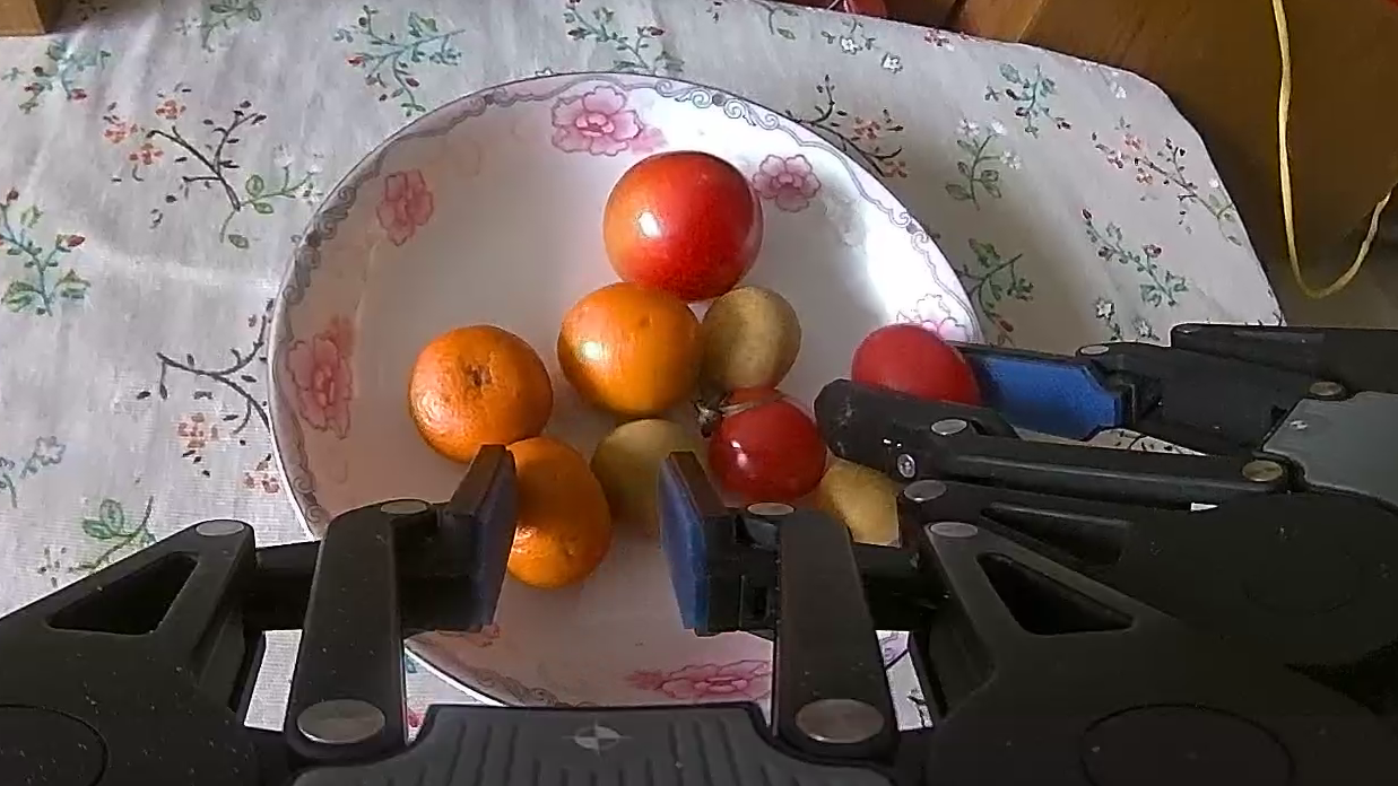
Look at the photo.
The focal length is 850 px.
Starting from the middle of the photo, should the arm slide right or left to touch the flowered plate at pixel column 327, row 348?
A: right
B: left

B: left

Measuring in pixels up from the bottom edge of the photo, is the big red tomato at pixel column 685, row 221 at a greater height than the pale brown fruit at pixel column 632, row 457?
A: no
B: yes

B: yes

